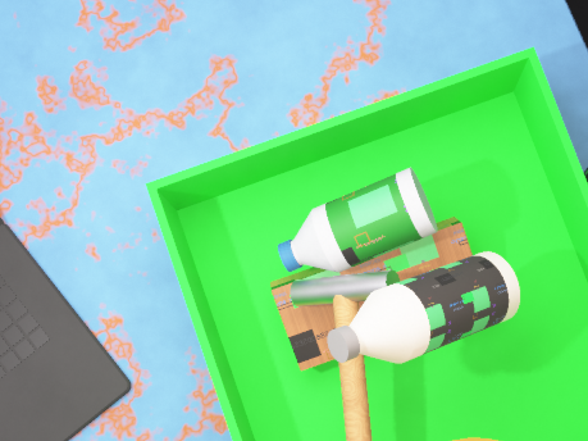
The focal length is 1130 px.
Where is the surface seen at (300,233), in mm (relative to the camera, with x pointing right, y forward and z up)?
(6, 1098, -13)

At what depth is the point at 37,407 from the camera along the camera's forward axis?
1.177m

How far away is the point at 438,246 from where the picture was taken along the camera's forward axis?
112.5cm

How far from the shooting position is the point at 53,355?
118.5 centimetres

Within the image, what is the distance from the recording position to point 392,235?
1066 millimetres

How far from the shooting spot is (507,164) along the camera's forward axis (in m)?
1.197

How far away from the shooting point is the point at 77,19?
1259mm

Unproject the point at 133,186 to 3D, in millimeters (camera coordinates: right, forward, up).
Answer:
(-172, 1223, 36)

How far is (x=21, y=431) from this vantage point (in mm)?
1174

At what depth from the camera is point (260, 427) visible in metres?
1.167

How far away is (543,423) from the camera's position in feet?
3.768

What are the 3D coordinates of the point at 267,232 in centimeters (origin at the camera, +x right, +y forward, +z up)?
(-2.8, 120.2, -1.3)
